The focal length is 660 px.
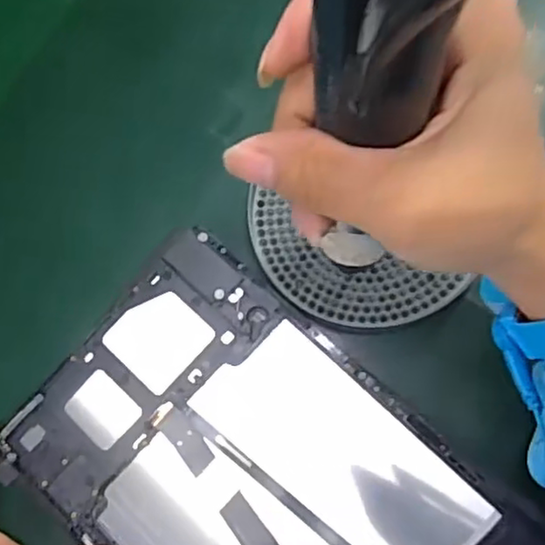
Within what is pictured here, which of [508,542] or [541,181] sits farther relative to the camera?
[508,542]

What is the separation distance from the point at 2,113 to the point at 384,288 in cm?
23.3

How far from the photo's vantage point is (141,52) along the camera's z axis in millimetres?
395

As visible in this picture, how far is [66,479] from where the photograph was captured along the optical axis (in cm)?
30.1

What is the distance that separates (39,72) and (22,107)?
0.078 feet

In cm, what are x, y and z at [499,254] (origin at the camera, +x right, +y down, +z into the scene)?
(7.0, -0.4, 21.6)

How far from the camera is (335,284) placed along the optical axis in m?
0.327

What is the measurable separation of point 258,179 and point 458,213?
60mm

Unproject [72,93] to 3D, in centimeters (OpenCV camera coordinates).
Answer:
(-11.5, -10.1, 38.6)

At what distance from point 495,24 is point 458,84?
0.018 m

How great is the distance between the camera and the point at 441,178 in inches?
7.99

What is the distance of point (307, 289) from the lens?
32.7 cm

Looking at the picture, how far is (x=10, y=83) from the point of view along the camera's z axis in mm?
381

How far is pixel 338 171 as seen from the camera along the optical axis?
20.1cm

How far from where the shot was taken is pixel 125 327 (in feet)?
1.383

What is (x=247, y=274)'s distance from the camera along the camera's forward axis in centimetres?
32.3

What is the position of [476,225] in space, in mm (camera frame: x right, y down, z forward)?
(60, -13, 209)

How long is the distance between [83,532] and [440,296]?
0.666ft

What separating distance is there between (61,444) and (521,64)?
243 mm
